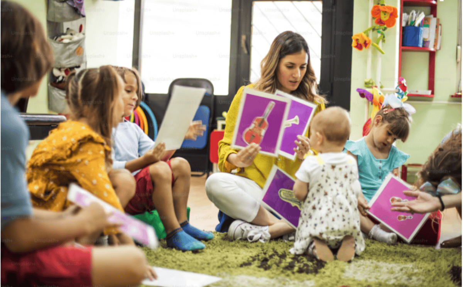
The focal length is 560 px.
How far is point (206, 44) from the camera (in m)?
4.971
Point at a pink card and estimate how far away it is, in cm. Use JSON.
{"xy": [116, 216], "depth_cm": 148.9}
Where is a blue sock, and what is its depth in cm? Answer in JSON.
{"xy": [183, 241], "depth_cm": 215.4}
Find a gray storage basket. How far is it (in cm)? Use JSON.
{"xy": [68, 53], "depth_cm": 394.8}
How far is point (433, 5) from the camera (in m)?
4.460
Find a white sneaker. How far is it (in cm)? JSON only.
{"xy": [248, 231], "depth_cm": 232.8}
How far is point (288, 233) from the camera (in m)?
2.368
